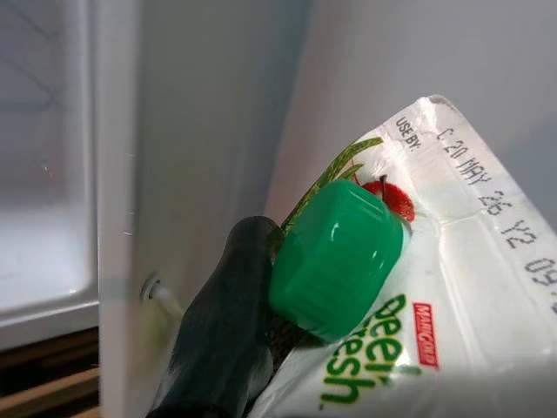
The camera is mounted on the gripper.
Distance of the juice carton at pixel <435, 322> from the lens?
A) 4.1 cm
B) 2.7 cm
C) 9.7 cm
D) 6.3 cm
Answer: D)
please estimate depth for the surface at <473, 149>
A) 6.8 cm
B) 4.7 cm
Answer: A)
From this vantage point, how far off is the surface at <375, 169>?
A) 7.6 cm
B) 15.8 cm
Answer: A)
